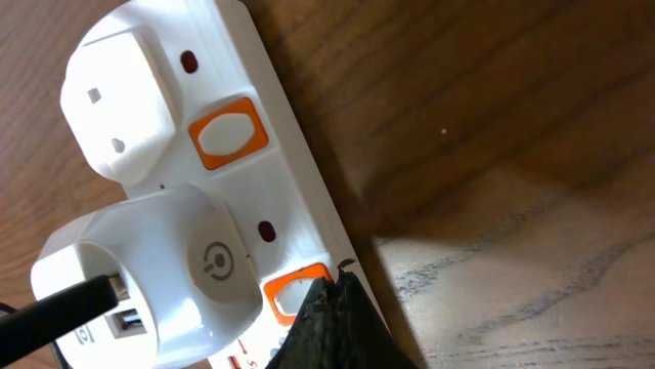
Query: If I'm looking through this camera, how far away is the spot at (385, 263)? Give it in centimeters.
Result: 11.4 cm
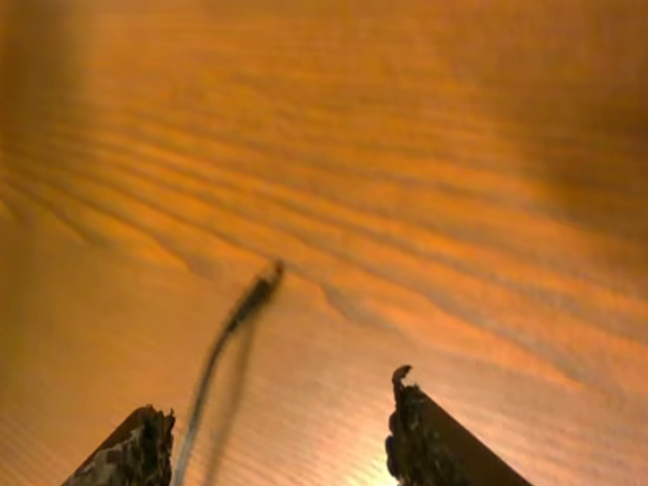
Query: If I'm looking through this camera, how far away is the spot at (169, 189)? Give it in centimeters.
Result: 28.3 cm
